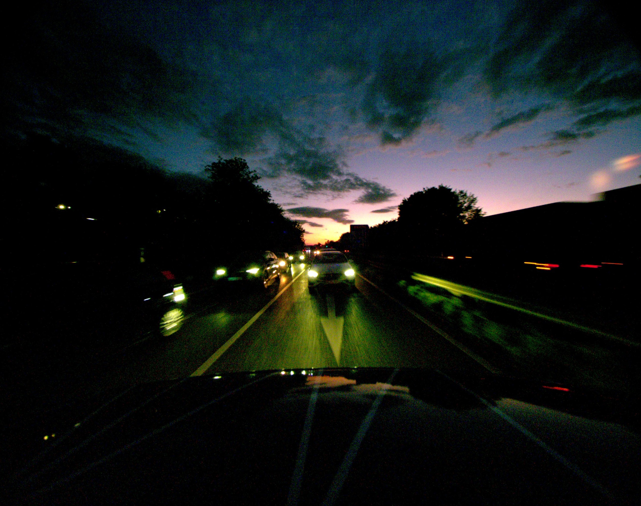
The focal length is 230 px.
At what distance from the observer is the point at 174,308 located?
13.7 ft

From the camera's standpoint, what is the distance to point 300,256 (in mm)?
29168

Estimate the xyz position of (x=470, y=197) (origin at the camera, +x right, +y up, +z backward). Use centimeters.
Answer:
(2204, 860, -3333)

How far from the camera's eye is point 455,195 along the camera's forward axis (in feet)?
111

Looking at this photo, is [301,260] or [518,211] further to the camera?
[301,260]

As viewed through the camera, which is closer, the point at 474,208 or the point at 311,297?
the point at 311,297

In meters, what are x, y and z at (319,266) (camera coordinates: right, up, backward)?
(-0.10, -0.47, -9.23)

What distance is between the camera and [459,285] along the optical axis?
5.11m

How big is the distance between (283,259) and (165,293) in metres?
13.5

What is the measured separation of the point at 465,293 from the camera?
473 cm

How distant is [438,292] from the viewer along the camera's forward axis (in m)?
6.06

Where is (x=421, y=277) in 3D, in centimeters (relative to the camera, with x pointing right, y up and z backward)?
(302, -67, -683)

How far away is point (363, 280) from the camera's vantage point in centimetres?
1143

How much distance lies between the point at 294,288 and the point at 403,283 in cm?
457

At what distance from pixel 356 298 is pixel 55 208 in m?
33.8

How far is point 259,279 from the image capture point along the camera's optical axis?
8.64 m

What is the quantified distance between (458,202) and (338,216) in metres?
20.1

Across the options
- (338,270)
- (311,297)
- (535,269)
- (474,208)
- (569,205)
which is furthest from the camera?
(474,208)

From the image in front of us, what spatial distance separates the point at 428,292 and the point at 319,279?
3.51 meters

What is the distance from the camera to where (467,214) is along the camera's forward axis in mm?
32044

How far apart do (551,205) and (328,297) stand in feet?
41.9

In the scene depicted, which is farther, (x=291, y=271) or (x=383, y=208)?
(x=291, y=271)

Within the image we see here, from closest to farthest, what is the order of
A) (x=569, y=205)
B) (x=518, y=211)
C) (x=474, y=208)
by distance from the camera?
(x=569, y=205) → (x=518, y=211) → (x=474, y=208)
